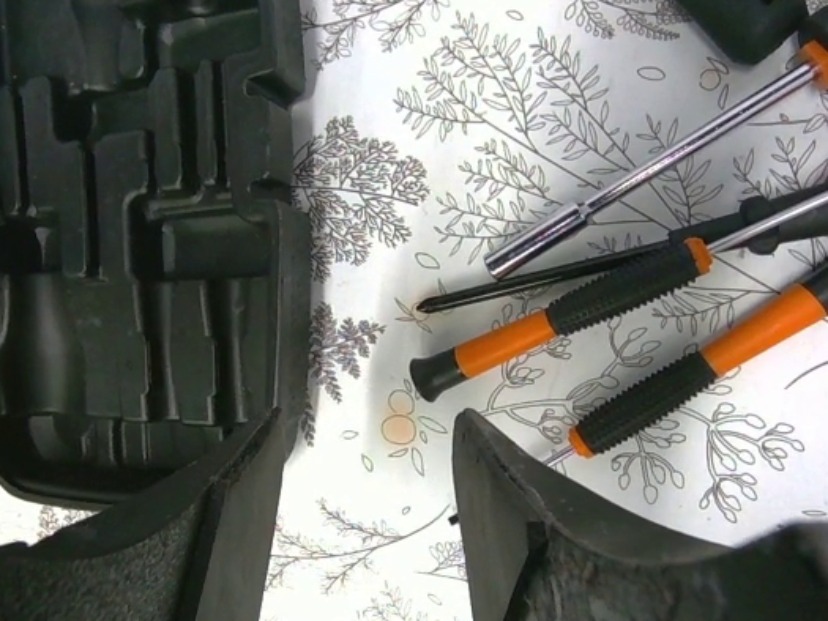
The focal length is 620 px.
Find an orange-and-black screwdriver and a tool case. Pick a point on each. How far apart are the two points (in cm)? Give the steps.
Orange-and-black screwdriver: pixel (664, 270), depth: about 17.1 cm
Tool case: pixel (78, 349), depth: about 24.9 cm
Offset across the image: about 20.2 cm
Depth offset = 24.9 - 17.1 = 7.8 cm
Straight-line distance = sqrt(offset across the image^2 + depth offset^2) = sqrt(20.2^2 + 7.8^2) = 21.7 cm
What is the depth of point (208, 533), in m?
0.08
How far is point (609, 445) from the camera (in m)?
0.19
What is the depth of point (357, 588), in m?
0.23
